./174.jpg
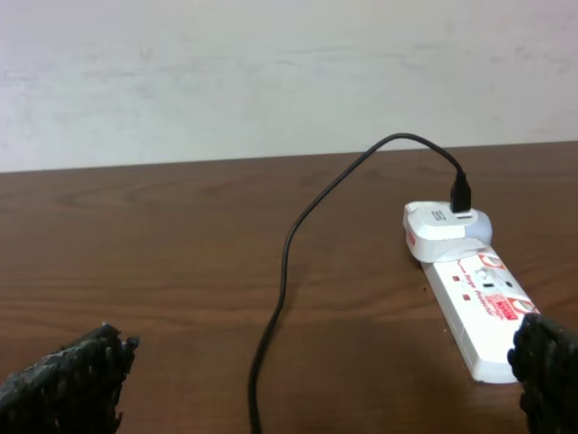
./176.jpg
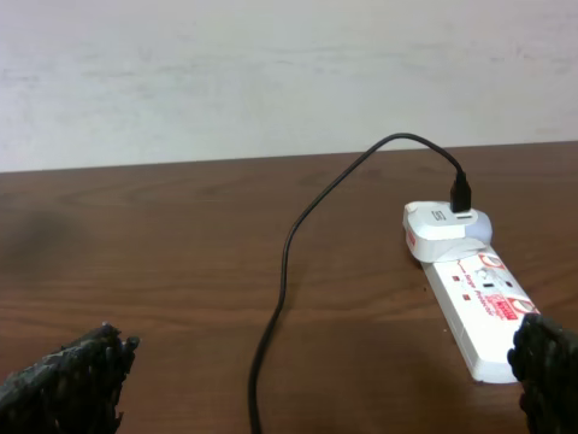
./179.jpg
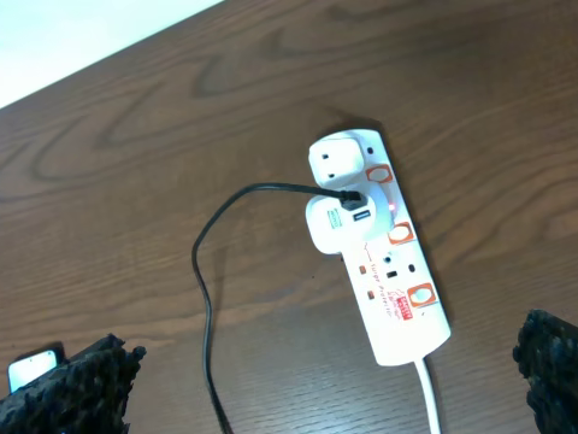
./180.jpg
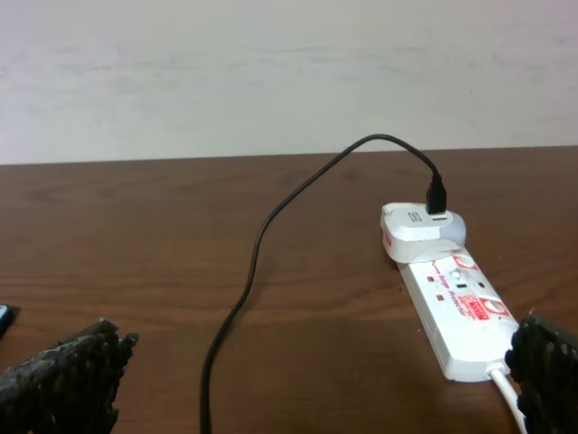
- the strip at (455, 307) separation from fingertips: 9.4 inches.
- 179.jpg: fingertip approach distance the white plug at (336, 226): 8.3 inches.
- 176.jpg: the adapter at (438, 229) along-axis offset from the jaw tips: 8.8 inches.
